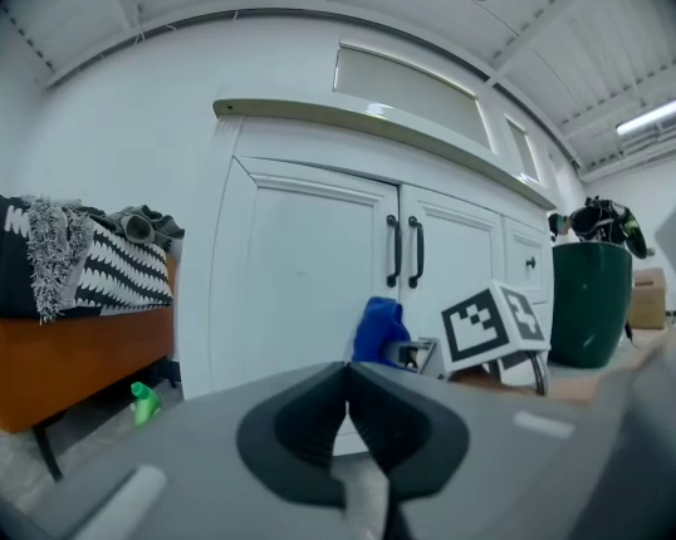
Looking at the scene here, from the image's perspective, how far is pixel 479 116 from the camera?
52.41 inches

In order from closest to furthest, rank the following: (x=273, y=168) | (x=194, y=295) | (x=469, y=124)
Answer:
(x=194, y=295), (x=273, y=168), (x=469, y=124)

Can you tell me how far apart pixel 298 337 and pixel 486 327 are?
0.229 meters

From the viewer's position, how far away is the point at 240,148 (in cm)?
25.5

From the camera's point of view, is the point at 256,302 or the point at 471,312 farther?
the point at 256,302

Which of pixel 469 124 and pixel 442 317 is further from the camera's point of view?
pixel 469 124

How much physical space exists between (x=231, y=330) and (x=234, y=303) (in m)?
0.040

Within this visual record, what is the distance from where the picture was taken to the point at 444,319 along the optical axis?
0.158 meters

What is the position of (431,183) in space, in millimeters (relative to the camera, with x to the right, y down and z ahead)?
(183, -168, 328)

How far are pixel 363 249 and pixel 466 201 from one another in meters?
0.269

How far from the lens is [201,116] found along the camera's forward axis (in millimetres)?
702

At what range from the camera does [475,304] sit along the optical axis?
13.8 cm

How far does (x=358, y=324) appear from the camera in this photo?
281 mm

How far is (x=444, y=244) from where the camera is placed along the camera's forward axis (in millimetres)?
328

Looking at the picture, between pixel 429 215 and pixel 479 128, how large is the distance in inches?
77.68

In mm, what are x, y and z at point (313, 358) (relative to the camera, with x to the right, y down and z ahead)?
(-36, 132, 264)

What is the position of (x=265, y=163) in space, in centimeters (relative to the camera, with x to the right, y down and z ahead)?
(-11.4, -16.7, 26.3)

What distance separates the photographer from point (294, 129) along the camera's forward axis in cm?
27.6

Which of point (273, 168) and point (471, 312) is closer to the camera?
point (471, 312)

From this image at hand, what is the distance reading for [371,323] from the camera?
252mm

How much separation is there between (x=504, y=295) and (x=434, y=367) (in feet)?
0.285

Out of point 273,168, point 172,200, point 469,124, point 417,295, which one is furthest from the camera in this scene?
point 469,124

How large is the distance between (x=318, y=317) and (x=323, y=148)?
0.274 meters
